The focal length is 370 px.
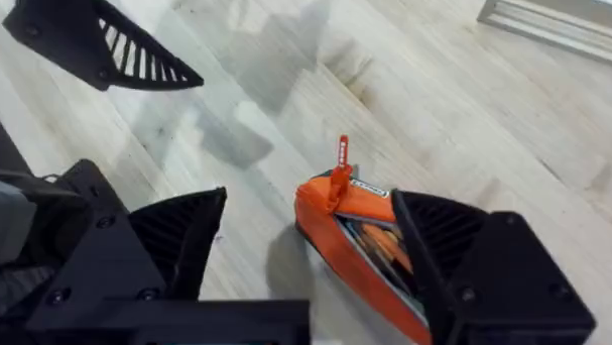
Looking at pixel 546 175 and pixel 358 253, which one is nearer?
pixel 358 253

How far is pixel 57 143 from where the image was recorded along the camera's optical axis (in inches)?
18.40

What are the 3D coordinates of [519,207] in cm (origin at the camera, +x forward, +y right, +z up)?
(37.6, 21.7, -3.5)

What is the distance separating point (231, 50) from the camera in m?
0.455

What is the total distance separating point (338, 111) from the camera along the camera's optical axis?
0.422m

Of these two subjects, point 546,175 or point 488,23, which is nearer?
point 546,175

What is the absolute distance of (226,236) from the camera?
1.363 feet

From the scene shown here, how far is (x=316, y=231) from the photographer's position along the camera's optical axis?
346 millimetres

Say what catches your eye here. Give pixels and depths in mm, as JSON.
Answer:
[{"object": "bag", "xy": [353, 219], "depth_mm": 306}]

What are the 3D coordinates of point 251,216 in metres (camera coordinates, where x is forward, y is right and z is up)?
(0.415, -0.061, -0.049)

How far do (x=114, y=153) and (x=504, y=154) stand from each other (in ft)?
1.474

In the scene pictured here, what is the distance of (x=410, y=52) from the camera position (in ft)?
1.383

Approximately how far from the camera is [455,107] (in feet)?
1.322

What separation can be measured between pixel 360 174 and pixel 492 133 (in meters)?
0.146

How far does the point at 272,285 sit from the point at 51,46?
0.297 meters

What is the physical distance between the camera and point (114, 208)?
43.3 centimetres

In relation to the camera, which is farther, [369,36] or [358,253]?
[369,36]

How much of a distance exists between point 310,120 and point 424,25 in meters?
0.173
